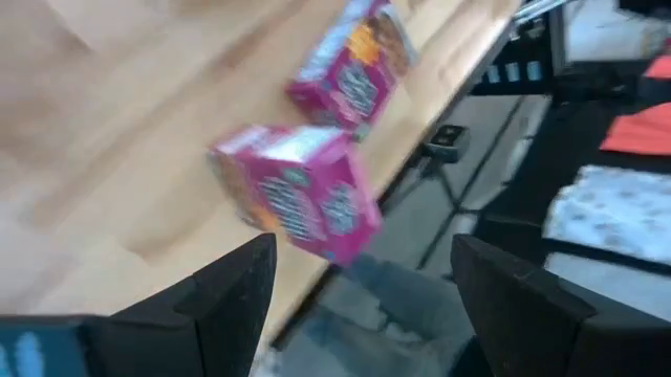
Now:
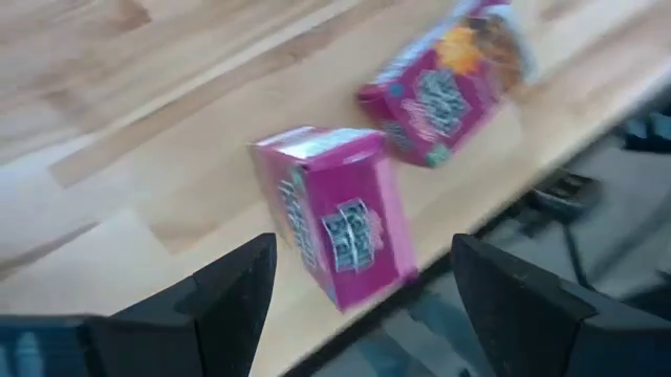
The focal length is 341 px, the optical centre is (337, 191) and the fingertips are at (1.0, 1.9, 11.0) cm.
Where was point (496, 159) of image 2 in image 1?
[397, 125]
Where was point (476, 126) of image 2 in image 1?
[384, 103]
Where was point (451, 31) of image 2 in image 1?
[356, 31]
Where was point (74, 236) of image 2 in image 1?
[61, 274]
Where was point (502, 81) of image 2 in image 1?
[396, 64]
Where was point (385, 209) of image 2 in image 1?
[357, 186]
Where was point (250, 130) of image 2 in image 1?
[204, 137]
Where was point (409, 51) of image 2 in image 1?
[321, 48]
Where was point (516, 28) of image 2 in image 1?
[397, 21]
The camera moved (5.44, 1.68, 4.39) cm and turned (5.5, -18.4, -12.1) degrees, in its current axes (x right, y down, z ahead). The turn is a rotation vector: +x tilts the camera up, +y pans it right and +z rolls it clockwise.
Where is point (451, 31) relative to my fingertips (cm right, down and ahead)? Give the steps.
In image 1: (356, 31)
Lens distortion: small
Corrected for the turn = (356, 31) rotated by (-5.5, 18.4, 12.1) degrees = (501, 77)
Disparity in x = 501 - 451 = 50 px
Pixels from centre = 501 - 337 = 164 px
Depth = (focal length · move right - pixels from centre · move ahead) / disparity = (341 · 5.44 - 164 · 4.39) / 50 = (1855.04 - 719.96) / 50 = 1135.08 / 50 = 22.7 cm
Right of the camera = (x - centre x) · depth / focal length = (451 - 337) · 22.7 / 341 = 7.6 cm
Down from the camera = (y - centre y) · depth / focal length = (31 - 191) · 22.7 / 341 = -10.7 cm
Offset = (right, down, depth) - fingertips = (7.6, -10.7, 22.7) - (1.0, 1.9, 11.0) = (6.6, -12.6, 11.7) cm
Would closing now pinch that exact spot? no
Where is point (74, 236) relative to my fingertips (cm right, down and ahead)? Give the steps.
In image 1: (61, 274)
Lens distortion: small
Corrected for the turn = (61, 274) rotated by (-5.5, 18.4, 12.1) degrees = (193, 251)
Disparity in x = 193 - 74 = 119 px
Pixels from centre = 193 - 337 = -144 px
Depth = (focal length · move right - pixels from centre · move ahead) / disparity = (341 · 5.44 - (-144) · 4.39) / 119 = (1855.04 - (-632.16)) / 119 = 2487.2 / 119 = 20.9 cm
Right of the camera ≈ -16.3 cm
Down from the camera ≈ 2.8 cm
Offset = (right, down, depth) - fingertips = (-16.3, 2.8, 20.9) - (1.0, 1.9, 11.0) = (-17.3, 0.9, 9.9) cm
Would closing now pinch that exact spot? no
